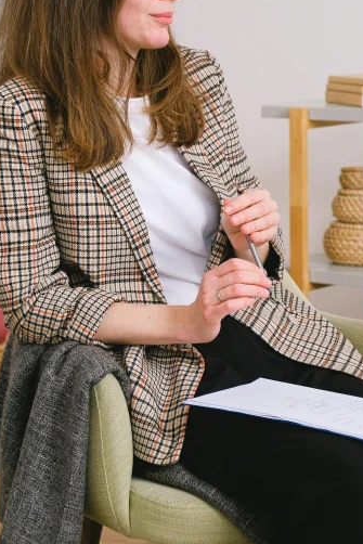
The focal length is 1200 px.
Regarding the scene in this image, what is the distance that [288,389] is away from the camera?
164cm

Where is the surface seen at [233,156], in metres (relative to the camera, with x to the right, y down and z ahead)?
(0.08, -0.18, 1.86)

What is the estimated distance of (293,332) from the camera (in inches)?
69.5

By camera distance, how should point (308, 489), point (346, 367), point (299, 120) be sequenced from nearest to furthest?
1. point (308, 489)
2. point (346, 367)
3. point (299, 120)

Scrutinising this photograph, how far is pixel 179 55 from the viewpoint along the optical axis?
1825mm

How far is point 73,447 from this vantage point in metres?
1.54

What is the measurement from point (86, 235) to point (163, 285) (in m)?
0.15

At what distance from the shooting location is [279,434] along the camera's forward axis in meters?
1.53

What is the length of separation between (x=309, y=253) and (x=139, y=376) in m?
1.60

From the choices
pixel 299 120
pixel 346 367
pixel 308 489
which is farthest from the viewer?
pixel 299 120

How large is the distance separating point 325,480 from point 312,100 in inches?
65.9

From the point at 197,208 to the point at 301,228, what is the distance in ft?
3.52

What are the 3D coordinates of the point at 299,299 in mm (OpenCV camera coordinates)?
(185, 43, 1881)

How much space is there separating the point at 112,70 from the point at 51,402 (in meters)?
0.51

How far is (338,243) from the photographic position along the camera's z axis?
2819 millimetres

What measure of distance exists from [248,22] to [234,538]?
1.95 meters

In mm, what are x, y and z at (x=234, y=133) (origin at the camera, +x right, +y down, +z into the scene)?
(83, -216, 1874)

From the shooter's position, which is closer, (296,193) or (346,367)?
(346,367)

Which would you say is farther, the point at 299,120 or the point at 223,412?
the point at 299,120

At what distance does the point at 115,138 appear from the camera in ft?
5.52

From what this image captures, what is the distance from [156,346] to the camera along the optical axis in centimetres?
169

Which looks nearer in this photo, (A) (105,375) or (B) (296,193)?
(A) (105,375)

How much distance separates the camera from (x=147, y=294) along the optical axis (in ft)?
5.56
